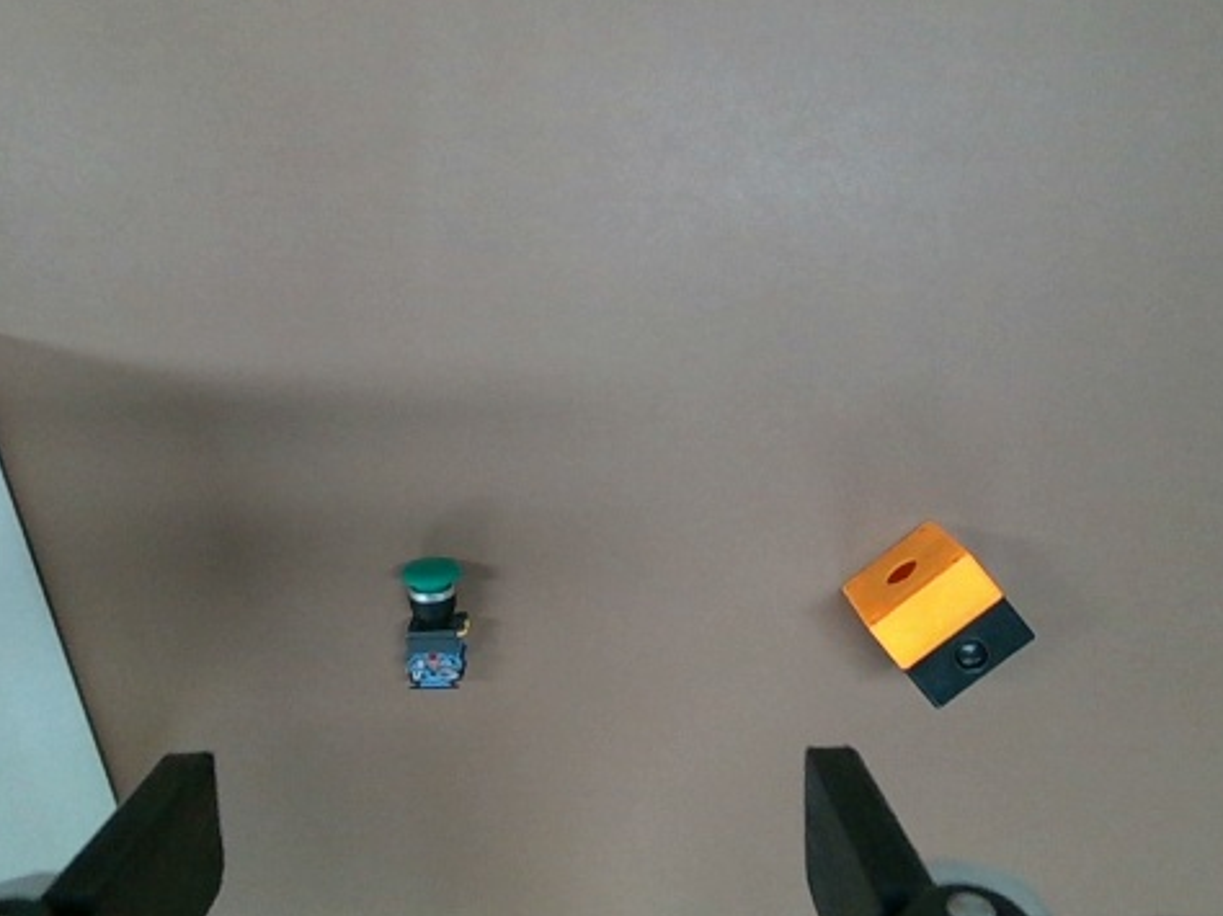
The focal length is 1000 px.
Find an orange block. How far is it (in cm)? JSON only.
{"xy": [927, 587], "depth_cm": 57.0}
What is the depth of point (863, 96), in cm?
59.6
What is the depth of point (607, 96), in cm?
60.2
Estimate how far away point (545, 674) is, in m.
0.66
